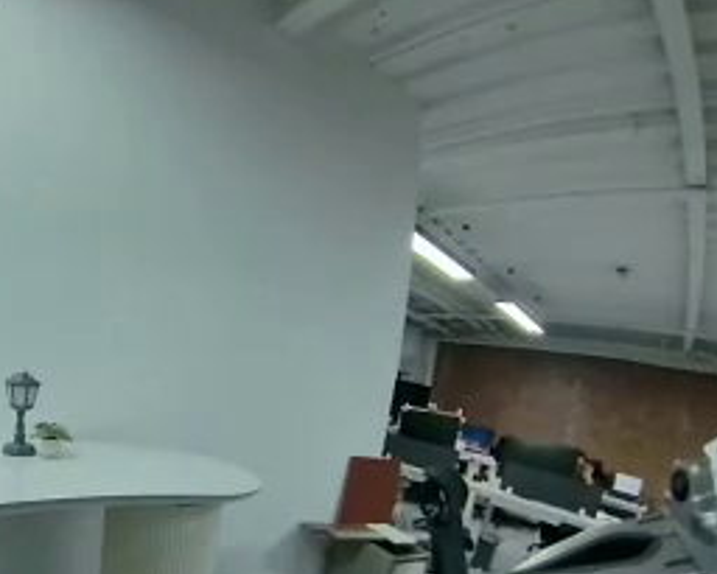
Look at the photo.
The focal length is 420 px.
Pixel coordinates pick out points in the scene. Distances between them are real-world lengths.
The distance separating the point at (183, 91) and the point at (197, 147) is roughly 20.4 centimetres.
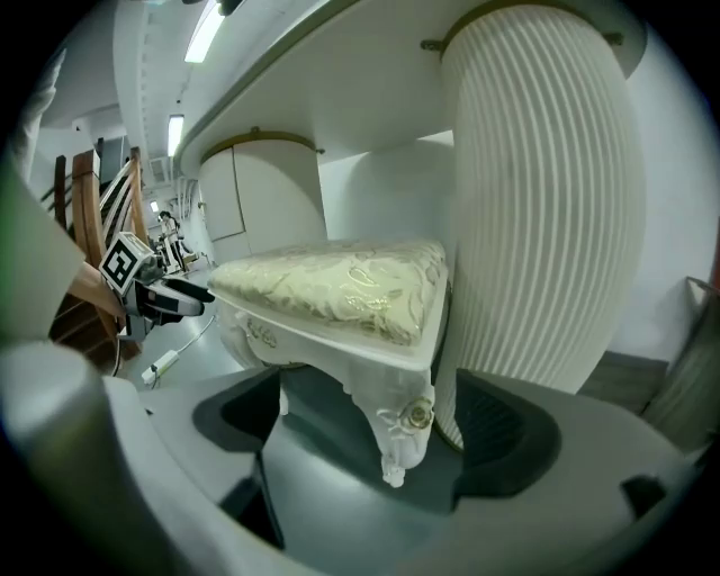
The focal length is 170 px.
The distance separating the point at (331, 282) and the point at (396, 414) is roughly 10.6 centimetres.
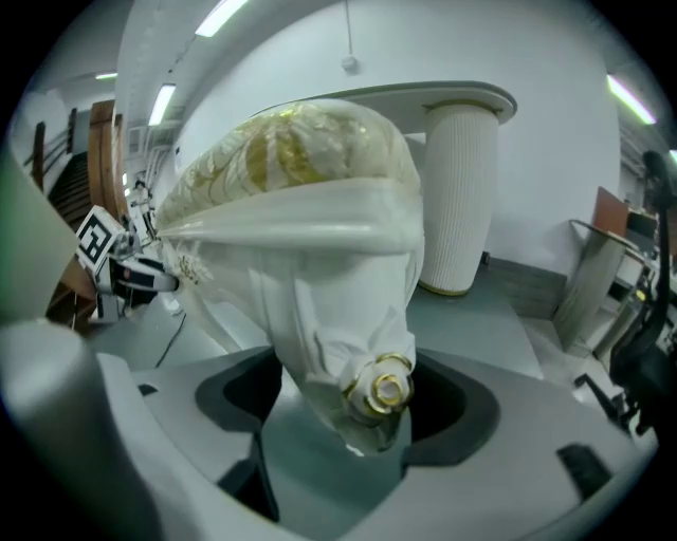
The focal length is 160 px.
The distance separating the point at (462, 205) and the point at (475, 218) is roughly 6.4 centimetres.
